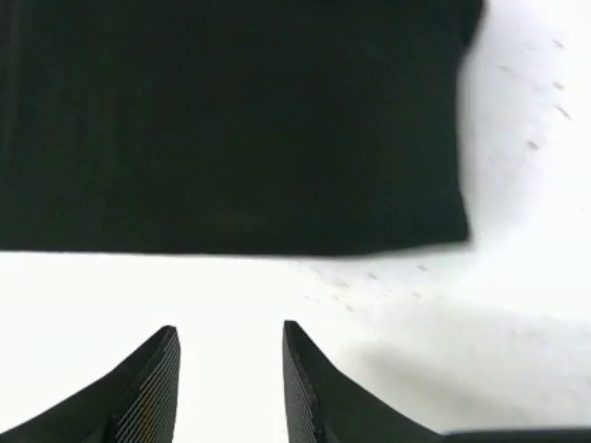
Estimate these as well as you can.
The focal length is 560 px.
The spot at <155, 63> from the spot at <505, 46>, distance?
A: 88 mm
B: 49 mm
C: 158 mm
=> C
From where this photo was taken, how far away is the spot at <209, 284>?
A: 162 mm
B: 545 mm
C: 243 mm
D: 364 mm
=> C
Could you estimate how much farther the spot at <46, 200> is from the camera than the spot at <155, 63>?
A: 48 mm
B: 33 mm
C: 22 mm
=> A
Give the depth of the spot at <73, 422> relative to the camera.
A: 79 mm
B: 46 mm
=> A
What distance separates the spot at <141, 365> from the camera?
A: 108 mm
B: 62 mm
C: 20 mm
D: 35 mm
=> A
